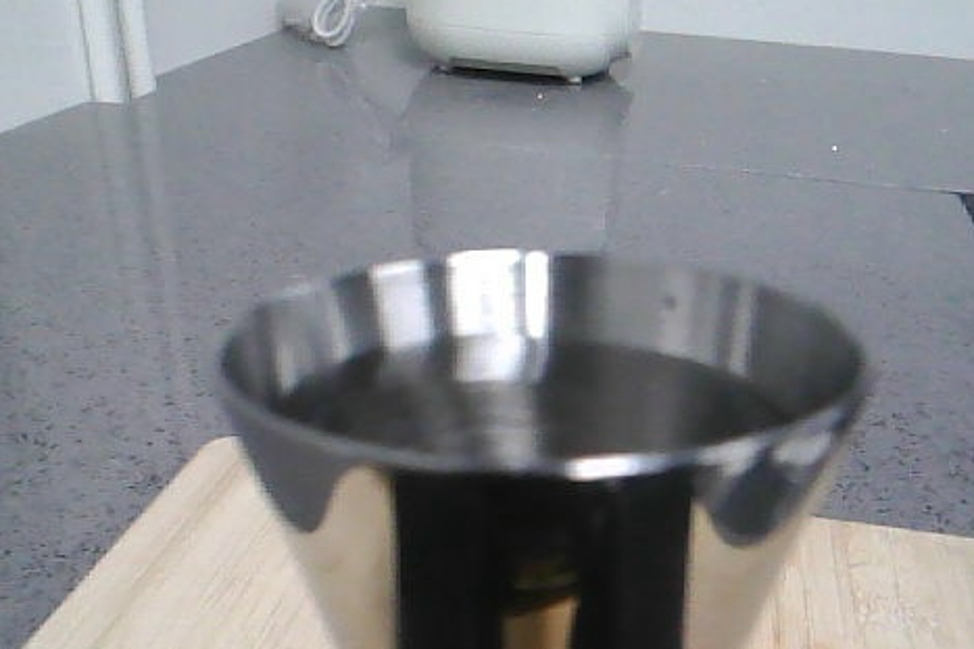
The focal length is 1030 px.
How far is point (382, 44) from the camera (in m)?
1.052
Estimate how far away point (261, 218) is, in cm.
57.7
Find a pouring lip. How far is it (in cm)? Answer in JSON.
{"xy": [831, 418], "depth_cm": 6.5}
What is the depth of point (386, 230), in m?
0.570
